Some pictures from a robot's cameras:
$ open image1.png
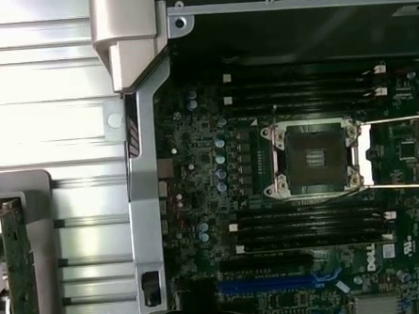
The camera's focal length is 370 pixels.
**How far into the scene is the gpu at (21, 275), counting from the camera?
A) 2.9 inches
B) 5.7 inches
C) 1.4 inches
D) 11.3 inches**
D)

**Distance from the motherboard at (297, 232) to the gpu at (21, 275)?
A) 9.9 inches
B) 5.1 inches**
A)

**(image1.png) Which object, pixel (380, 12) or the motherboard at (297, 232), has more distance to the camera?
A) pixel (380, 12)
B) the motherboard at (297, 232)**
B)

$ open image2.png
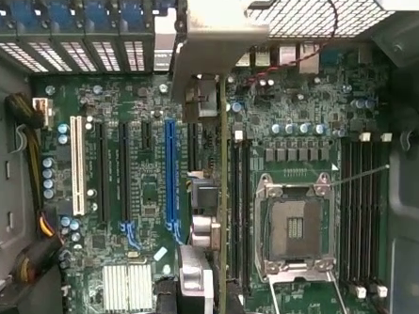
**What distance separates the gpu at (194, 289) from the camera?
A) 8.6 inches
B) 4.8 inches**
B)

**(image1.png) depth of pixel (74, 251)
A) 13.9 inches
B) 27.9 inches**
A)

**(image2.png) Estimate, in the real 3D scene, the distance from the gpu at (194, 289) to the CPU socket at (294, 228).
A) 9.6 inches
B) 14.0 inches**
A)

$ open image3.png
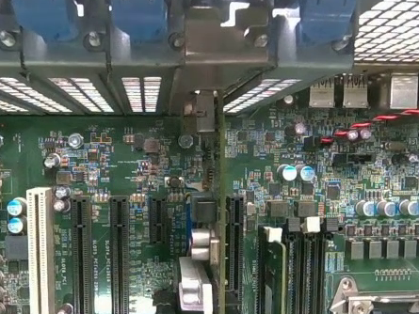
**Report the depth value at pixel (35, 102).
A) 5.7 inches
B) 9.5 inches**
A)

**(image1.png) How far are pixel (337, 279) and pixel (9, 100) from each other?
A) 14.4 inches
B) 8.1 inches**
A)

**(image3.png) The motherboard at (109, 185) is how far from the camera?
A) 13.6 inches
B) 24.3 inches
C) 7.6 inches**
C)

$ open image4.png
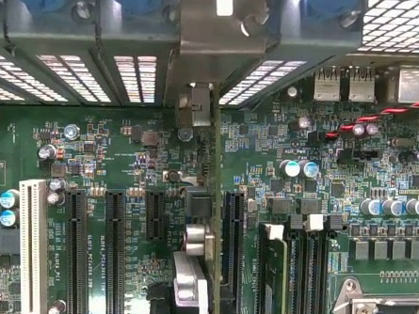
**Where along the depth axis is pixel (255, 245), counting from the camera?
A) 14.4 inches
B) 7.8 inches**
B)

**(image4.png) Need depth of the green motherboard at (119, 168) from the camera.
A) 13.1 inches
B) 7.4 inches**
B)

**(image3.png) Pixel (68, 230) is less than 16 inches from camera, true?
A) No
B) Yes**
B)

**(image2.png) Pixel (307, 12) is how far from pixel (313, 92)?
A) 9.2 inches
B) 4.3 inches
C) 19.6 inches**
B)

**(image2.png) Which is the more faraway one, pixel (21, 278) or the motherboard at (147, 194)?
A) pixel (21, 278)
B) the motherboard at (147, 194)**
B)

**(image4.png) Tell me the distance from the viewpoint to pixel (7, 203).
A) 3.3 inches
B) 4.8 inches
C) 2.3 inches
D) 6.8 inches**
D)

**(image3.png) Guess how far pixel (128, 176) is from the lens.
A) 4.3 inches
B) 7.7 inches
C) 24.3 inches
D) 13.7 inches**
B)

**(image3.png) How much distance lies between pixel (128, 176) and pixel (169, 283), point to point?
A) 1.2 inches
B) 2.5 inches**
B)

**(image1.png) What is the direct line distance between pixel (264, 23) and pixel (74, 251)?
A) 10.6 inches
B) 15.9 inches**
A)

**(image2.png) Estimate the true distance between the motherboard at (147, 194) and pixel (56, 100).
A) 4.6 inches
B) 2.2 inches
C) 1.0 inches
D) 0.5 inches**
A)

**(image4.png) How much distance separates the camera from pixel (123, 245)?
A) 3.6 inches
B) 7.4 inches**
B)

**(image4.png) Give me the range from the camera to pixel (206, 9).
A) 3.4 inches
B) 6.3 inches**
A)

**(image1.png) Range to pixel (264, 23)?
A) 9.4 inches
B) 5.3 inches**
A)

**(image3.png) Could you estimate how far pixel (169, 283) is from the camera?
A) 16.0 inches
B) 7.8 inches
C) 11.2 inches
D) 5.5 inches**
B)

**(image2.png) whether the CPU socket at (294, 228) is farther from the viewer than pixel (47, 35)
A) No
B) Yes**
B)

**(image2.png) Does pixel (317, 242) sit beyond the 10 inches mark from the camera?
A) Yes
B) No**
A)

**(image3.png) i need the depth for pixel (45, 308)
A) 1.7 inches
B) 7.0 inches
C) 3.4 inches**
B)

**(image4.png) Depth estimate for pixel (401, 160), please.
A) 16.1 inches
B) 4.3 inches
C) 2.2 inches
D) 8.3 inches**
D)

